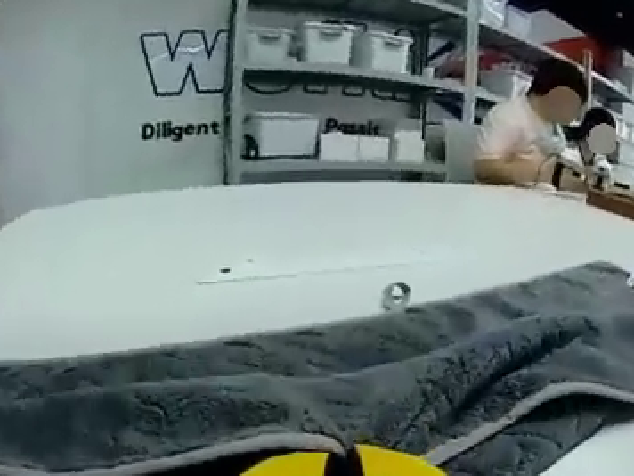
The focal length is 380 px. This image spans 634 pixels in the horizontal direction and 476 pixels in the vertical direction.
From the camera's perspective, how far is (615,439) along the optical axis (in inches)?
5.28

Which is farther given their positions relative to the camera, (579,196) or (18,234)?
(579,196)

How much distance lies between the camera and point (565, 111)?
122.7 cm

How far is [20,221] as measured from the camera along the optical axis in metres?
0.630

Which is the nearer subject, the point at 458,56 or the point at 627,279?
the point at 627,279

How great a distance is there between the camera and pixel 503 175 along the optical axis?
4.186 ft

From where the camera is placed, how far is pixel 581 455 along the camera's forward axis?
0.130 m

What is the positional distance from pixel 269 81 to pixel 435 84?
1.130m

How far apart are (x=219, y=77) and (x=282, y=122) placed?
641mm

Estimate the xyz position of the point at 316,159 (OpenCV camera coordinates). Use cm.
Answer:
(-0.8, -47.9, 227.0)

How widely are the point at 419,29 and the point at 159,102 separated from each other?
2092 millimetres

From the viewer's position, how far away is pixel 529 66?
10.172 ft

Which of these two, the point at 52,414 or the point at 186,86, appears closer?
the point at 52,414

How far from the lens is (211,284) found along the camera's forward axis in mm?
338

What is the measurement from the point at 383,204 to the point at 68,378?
637 millimetres

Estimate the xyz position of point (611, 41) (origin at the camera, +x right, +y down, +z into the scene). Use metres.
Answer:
(3.884, -2.839, 3.412)

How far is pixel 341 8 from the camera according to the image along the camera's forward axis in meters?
2.368

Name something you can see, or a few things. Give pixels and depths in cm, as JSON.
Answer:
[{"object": "white bench", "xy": [118, 273], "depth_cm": 35.8}]
